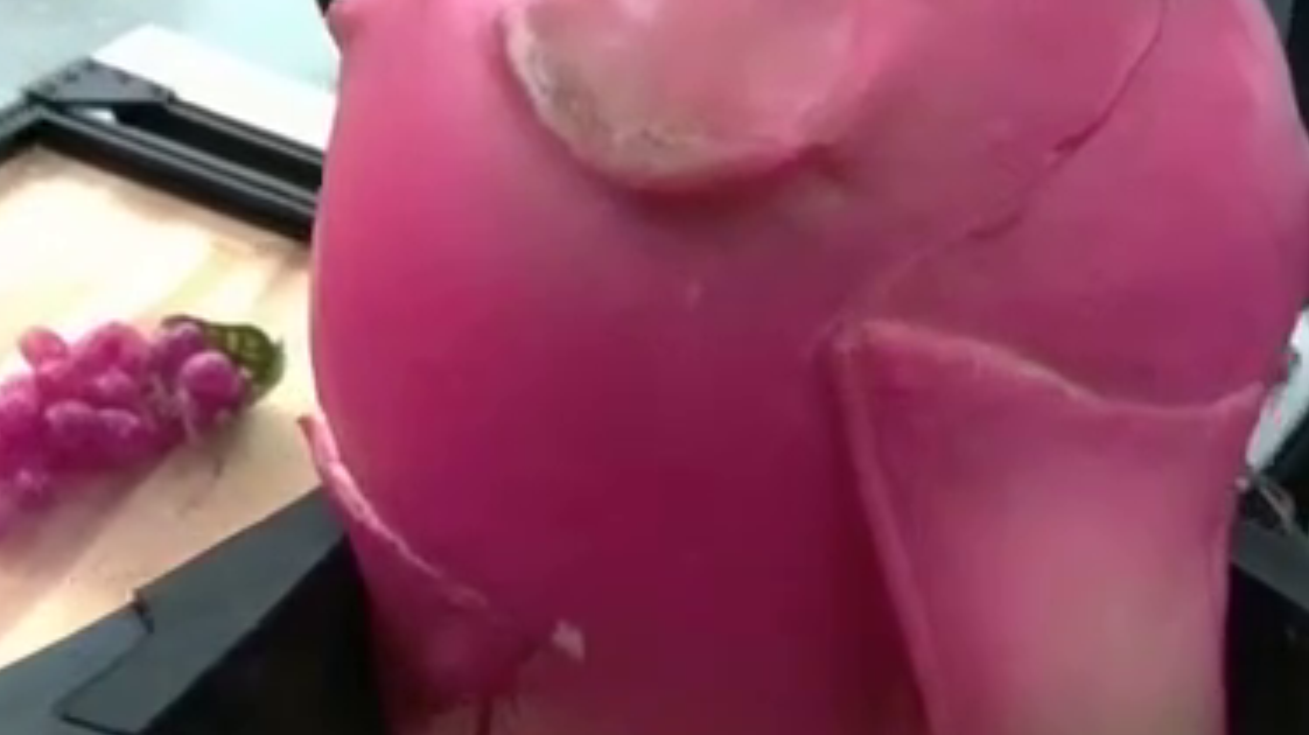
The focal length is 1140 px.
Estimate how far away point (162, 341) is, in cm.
46.9
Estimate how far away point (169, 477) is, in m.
0.472
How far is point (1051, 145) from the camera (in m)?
0.070
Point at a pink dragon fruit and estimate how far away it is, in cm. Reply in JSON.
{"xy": [841, 225], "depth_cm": 6.9}
